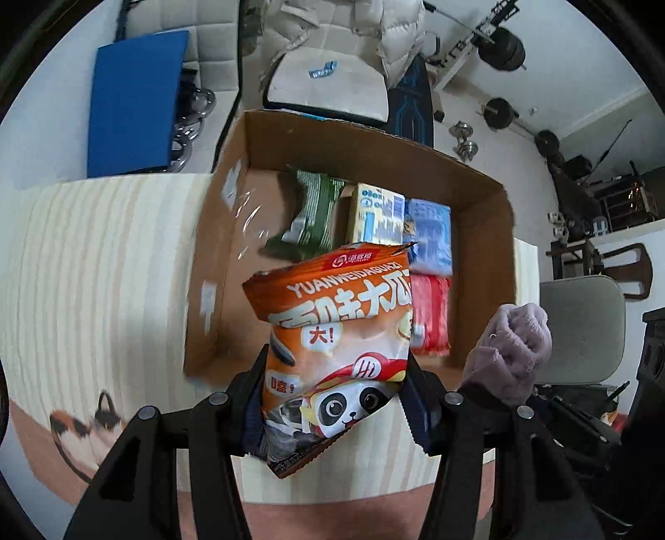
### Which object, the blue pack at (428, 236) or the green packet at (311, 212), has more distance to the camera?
the blue pack

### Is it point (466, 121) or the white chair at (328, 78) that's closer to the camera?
the white chair at (328, 78)

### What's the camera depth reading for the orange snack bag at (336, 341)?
8.1 centimetres

